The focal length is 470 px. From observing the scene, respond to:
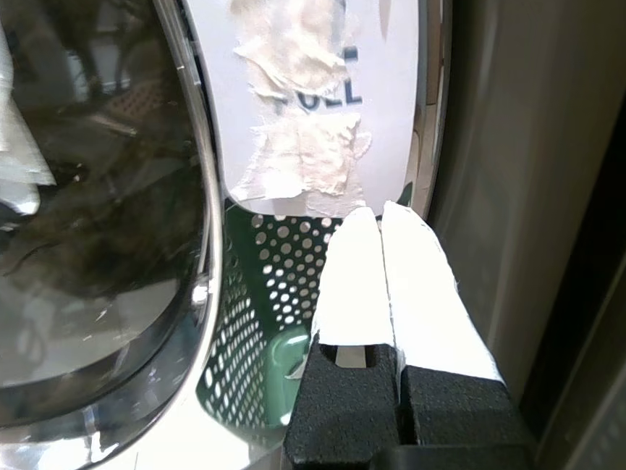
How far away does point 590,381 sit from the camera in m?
0.25

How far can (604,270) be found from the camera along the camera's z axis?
0.21 m

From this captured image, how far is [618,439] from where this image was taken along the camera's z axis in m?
0.27

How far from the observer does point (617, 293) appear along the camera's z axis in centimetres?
20.8

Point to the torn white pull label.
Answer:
[316, 122]

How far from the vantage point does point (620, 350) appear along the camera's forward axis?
0.739ft

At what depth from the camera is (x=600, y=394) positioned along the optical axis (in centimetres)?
25.2

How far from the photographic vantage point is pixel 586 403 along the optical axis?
0.866ft
